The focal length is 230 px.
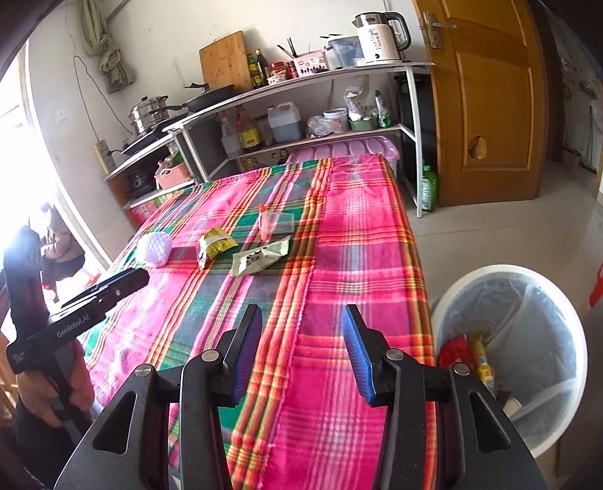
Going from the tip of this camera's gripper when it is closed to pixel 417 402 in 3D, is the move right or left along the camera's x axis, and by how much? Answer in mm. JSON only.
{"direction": "right", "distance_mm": 33}

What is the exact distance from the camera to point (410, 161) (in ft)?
3.417

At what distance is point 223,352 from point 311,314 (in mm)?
130

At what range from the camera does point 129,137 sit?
1.156 m

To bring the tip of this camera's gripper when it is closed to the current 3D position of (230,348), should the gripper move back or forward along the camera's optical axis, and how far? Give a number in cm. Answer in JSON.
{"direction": "back", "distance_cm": 4.9}

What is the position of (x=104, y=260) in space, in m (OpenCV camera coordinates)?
(-1.239, 0.041, 1.089)

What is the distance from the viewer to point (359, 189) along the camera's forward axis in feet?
1.128

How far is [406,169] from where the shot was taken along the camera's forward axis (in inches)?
44.36

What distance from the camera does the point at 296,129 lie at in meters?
1.077

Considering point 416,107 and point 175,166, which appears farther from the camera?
point 175,166

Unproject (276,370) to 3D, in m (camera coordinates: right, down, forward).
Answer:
(-0.019, 0.093, 0.169)

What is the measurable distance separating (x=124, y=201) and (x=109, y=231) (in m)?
0.223

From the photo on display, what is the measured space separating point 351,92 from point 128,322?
3.610ft

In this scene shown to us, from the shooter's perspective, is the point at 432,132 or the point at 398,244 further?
the point at 432,132

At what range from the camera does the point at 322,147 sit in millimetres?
1129

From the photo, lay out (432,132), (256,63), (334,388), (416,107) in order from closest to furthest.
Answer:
1. (334,388)
2. (416,107)
3. (432,132)
4. (256,63)

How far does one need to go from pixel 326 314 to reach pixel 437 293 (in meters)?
0.694

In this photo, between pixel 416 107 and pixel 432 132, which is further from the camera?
pixel 432 132

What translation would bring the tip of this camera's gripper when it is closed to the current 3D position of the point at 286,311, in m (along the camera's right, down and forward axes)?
(-0.013, 0.017, 0.083)

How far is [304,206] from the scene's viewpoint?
347 mm

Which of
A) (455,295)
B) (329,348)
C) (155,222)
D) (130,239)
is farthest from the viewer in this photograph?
(130,239)

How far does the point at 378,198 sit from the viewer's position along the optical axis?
311 millimetres

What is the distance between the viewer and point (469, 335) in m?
0.280

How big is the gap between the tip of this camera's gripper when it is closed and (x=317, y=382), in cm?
6.5

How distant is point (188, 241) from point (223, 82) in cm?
113.4

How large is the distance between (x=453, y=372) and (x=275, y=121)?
4.074ft

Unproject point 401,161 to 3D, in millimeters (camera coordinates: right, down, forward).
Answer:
(591, -537, 1189)
